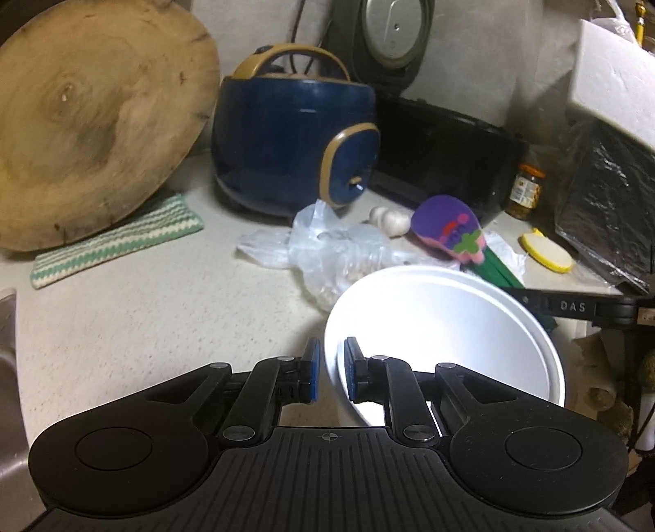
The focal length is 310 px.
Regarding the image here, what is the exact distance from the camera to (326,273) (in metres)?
0.273

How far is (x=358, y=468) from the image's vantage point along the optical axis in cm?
5.0

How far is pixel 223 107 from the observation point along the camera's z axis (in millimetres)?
300

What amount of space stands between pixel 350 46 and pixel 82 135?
0.430 m

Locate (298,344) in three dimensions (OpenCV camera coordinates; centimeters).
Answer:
(-2.5, 5.9, 24.2)

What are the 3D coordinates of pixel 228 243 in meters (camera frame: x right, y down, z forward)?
(-0.116, -0.033, 0.343)

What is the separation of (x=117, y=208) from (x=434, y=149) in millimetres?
437

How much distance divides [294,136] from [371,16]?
1.143 ft

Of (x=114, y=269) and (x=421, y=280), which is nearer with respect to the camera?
(x=421, y=280)

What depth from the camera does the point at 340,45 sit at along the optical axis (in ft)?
1.416

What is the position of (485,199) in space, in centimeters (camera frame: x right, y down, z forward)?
(23.4, -10.8, 41.0)

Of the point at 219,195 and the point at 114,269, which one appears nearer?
the point at 114,269

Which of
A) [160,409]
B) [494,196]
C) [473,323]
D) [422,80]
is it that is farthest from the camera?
[422,80]

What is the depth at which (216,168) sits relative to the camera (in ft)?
1.156

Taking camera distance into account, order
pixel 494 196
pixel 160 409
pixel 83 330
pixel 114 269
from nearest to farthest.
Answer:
pixel 160 409 < pixel 83 330 < pixel 114 269 < pixel 494 196

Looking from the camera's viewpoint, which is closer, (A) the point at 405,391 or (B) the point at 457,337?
(A) the point at 405,391

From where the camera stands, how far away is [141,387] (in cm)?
18.3

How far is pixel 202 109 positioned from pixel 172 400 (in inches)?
14.73

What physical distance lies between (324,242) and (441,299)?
0.494ft

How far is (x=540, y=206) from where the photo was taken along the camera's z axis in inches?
22.55

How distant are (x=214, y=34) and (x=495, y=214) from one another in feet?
1.753

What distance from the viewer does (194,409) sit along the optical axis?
65mm

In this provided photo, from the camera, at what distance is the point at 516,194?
532 millimetres
